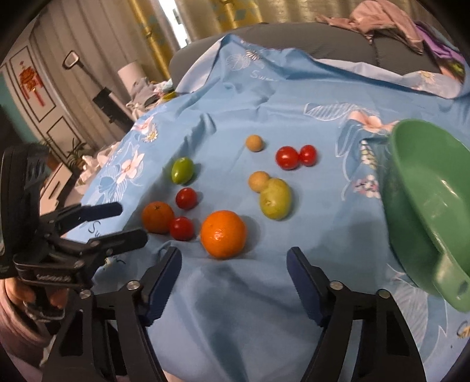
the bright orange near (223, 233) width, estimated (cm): 4.3
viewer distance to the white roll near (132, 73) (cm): 79.6
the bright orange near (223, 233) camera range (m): 0.156
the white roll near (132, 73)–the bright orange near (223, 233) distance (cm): 123.1
